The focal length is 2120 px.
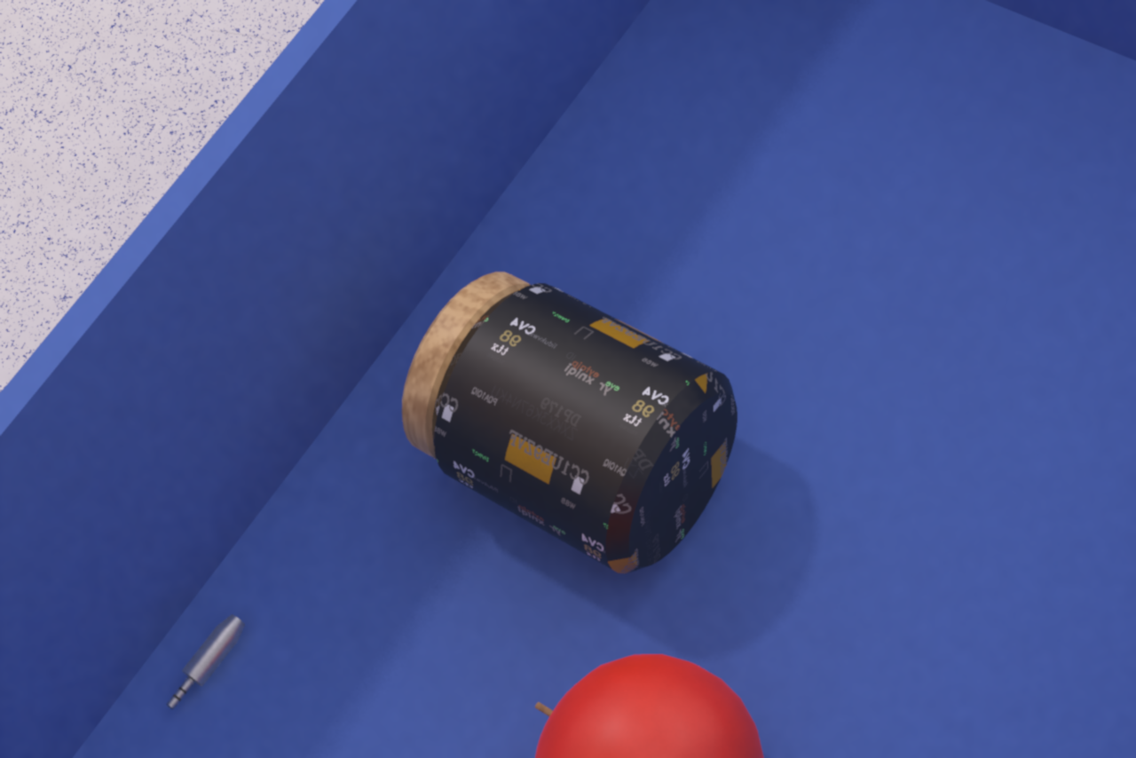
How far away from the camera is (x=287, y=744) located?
80.8cm

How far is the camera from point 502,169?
901 mm

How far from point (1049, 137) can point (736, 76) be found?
0.136 meters

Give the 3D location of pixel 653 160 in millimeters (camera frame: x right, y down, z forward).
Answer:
(37, -93, 903)

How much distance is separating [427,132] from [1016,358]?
0.247 metres

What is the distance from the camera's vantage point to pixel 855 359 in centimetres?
84.0

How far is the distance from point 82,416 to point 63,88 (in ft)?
1.001

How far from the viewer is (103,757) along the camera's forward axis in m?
0.820

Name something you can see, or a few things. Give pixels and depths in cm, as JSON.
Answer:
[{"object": "jar", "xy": [570, 419], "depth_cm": 75.8}]

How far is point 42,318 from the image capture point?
3.045ft

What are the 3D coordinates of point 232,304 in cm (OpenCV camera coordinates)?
(-12.3, -2.7, 77.6)

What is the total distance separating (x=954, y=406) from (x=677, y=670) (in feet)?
0.578

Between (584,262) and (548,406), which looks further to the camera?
(584,262)

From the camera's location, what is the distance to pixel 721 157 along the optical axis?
89.7 centimetres

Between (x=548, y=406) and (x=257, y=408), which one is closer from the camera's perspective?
(x=548, y=406)

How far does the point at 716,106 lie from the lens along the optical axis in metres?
0.910

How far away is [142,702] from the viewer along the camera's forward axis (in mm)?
828
